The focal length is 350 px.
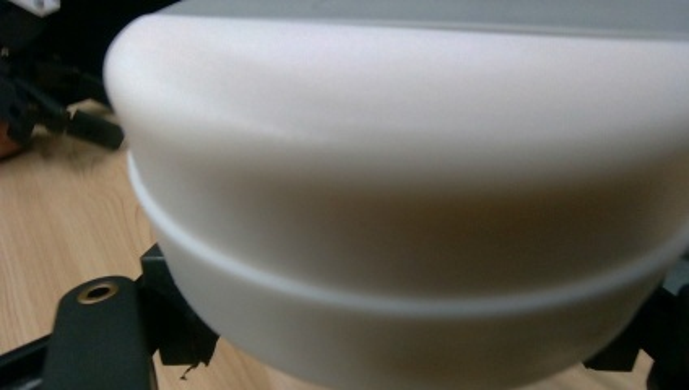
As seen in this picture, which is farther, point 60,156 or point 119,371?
point 60,156

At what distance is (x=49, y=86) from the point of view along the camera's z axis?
0.329m

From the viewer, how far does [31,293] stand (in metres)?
0.201

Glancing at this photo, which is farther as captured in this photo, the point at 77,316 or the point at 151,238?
the point at 151,238

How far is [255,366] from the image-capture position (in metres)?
0.158

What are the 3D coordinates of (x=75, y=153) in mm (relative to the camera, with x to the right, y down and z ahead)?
(-246, -38, 322)

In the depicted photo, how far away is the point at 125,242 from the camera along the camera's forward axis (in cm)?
22.7

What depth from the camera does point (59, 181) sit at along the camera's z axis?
28.8 cm

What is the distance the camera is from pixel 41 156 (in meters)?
0.321

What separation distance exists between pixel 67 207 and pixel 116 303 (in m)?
0.253

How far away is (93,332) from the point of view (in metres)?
0.060

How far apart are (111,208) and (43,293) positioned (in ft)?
0.237

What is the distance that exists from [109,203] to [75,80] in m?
0.182

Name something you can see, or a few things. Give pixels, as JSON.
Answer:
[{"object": "container", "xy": [407, 212]}]

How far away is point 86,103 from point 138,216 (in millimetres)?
230

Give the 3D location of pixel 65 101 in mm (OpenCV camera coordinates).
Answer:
(-281, -94, 354)

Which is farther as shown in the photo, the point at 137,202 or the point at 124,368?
the point at 137,202

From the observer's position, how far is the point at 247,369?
157mm
